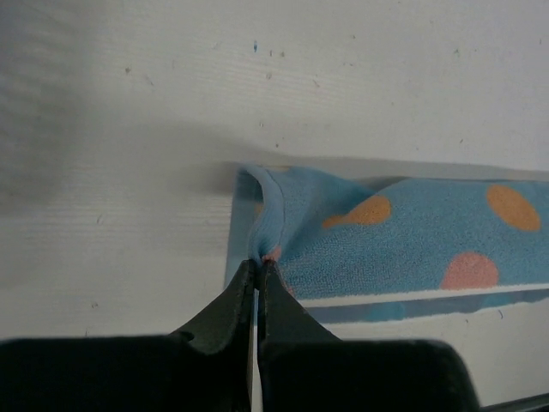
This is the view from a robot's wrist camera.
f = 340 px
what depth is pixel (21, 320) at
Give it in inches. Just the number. 8.4
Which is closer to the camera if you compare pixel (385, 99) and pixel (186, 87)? pixel (186, 87)
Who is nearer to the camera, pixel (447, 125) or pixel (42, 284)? pixel (42, 284)
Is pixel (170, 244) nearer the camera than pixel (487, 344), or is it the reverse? pixel (170, 244)
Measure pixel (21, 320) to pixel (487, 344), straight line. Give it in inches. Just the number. 17.2
